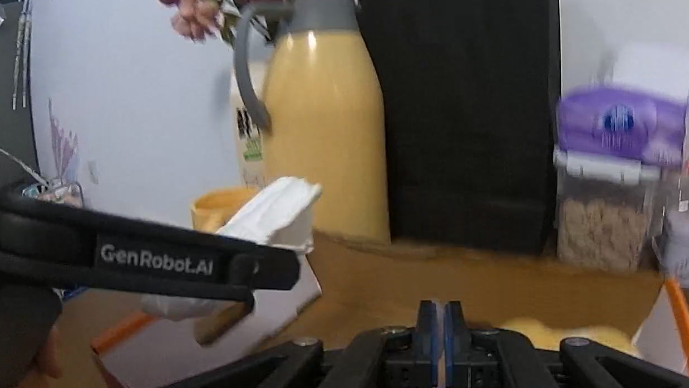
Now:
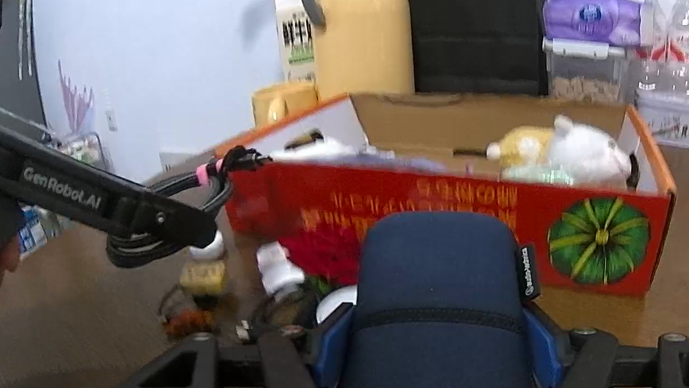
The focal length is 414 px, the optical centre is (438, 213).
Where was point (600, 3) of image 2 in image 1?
[631, 104]
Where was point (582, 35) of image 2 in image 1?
[606, 150]
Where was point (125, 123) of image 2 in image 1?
[104, 178]
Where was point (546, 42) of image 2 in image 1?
[558, 154]
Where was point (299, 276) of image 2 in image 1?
out of view
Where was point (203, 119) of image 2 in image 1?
[175, 190]
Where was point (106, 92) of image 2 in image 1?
[87, 141]
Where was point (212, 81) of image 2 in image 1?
[184, 150]
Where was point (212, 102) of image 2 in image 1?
[184, 173]
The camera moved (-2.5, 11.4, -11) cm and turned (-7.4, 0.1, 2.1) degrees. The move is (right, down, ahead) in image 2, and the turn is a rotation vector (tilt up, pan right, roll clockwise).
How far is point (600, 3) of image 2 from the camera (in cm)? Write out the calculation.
Same point in image 1: (631, 104)
Lens distortion: too large to triangulate
Depth by eye ≈ 45.4 cm
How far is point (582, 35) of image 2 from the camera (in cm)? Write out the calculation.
Same point in image 1: (606, 150)
Lens distortion: too large to triangulate
Depth by eye ≈ 48.4 cm
